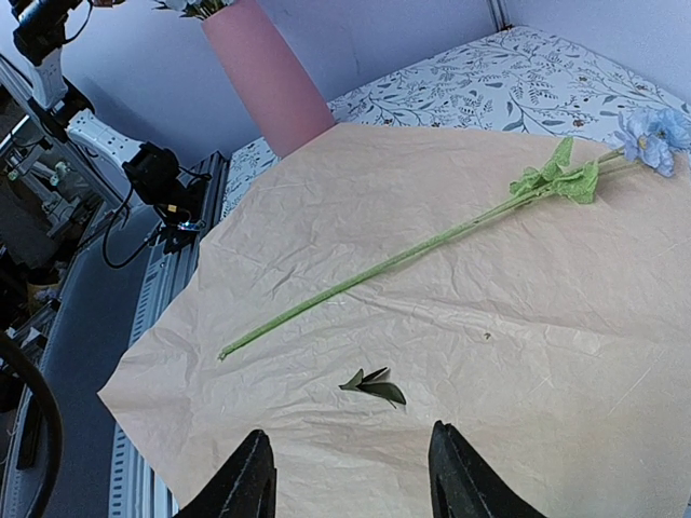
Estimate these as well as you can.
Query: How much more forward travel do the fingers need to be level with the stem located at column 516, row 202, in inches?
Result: 10.2 in
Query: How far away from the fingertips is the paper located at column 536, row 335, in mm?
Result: 216 mm
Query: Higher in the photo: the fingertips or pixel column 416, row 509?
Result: the fingertips
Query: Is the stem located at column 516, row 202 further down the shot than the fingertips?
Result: no
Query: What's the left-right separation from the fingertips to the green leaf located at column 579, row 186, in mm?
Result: 217 mm to the right
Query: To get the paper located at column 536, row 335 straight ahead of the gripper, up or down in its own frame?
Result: down
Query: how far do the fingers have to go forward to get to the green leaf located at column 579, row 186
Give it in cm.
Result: 23.1 cm
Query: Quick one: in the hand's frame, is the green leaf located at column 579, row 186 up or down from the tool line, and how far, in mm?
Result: 22 mm up
